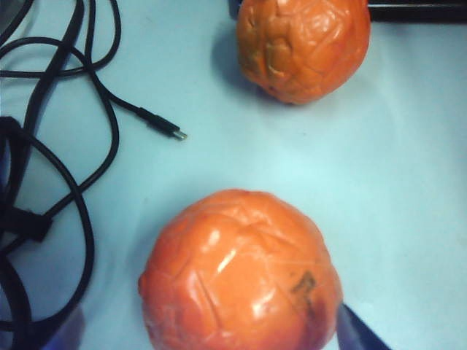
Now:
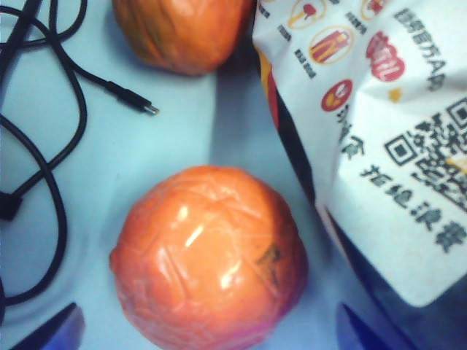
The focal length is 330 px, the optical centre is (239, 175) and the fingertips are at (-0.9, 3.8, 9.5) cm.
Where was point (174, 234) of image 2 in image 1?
[205, 259]
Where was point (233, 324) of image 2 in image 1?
out of view
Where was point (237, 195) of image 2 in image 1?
[269, 220]
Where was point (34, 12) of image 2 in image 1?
[73, 41]
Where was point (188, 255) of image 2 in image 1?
[220, 281]
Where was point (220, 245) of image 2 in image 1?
[253, 271]
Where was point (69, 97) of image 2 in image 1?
[102, 122]
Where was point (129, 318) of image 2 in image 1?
[156, 346]
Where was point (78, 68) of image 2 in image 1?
[111, 96]
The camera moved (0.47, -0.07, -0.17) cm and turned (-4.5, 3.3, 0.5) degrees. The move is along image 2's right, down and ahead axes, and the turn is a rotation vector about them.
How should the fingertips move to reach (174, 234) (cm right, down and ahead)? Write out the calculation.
In image 1: (205, 259)
Lens distortion: small
Corrected for the turn = (205, 259) rotated by (4.5, -3.3, -0.5) degrees = (187, 233)
Shift in x = 187 - 174 = 13 px
Pixels from centre = 187 - 239 = -52 px
Depth = (focal length * move right - pixels from centre * move ahead) / shift = (330 * 0.47 - (-52) * (-0.17)) / 13 = (155.1 - 8.84) / 13 = 146.26 / 13 = 11.3 cm
Right of the camera = (x - centre x) * depth / focal length = (174 - 239) * 11.3 / 330 = -2.2 cm
Down from the camera = (y - centre y) * depth / focal length = (234 - 175) * 11.3 / 330 = 2.0 cm
From the fingertips = (right, down, depth) - fingertips = (-2.2, 2.0, 11.3) - (-0.9, 3.8, 9.5) = (-1.3, -1.8, 1.8) cm
Would closing now pinch that exact spot? no
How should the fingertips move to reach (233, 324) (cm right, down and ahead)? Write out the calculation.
In image 1: out of view, so can't triangulate
Depth ~ 10.9 cm
Right of the camera = (x - centre x) * depth / focal length = (233 - 239) * 10.9 / 330 = -0.2 cm
Down from the camera = (y - centre y) * depth / focal length = (324 - 175) * 10.9 / 330 = 4.9 cm
From the fingertips = (right, down, depth) - fingertips = (-0.2, 4.9, 10.9) - (-0.9, 3.8, 9.5) = (0.7, 1.1, 1.4) cm
Would closing now pinch that exact spot? maybe
